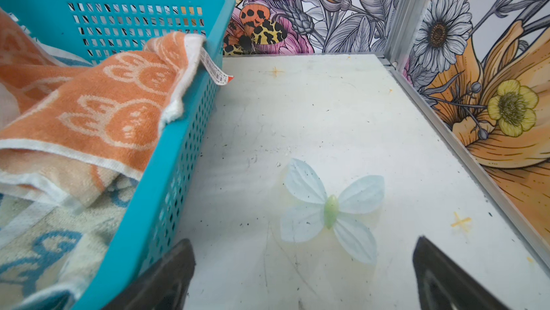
> To grab the orange towel @ (107, 106), should the gripper move toward the right or left side of the image?
left
> If a hand at the photo's centre retreats from the orange towel @ (107, 106), does it go left or right?
right
